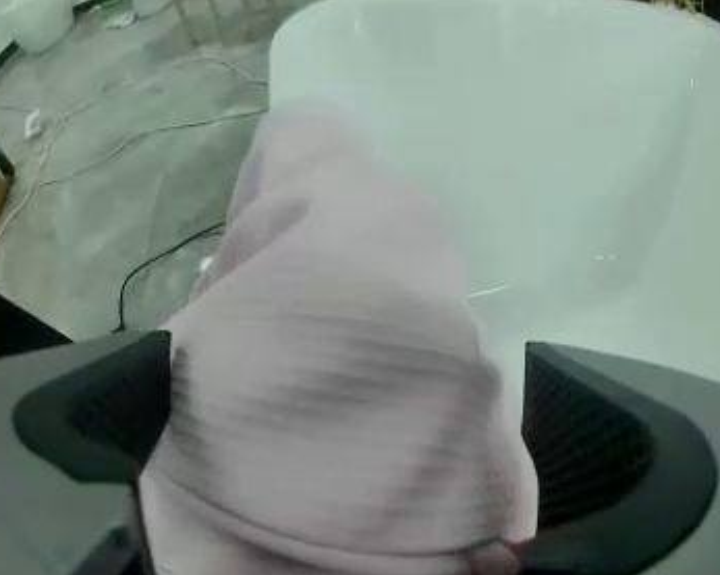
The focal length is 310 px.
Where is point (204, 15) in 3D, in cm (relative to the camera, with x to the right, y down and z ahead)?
(-91.4, -150.1, 121.6)

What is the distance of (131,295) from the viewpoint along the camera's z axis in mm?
816

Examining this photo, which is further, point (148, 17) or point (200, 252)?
point (148, 17)

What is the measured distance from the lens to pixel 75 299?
2.637 ft

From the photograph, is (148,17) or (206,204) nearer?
(206,204)

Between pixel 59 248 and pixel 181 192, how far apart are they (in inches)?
20.51

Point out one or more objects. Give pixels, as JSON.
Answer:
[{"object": "cloth", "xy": [339, 393]}]

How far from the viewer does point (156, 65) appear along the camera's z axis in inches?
43.23

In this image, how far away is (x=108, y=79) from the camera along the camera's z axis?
108.6 centimetres

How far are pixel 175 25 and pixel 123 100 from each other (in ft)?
2.194

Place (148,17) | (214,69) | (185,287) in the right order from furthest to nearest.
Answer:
(148,17) → (214,69) → (185,287)

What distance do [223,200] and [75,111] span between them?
1.124 meters

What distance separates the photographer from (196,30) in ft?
3.849

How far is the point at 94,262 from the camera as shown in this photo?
83.7 cm

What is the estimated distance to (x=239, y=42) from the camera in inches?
44.00

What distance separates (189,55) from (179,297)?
1.214 m

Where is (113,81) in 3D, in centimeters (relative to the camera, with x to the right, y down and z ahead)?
(-127.0, -94.7, 107.7)

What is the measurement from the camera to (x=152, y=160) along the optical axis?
93.5cm
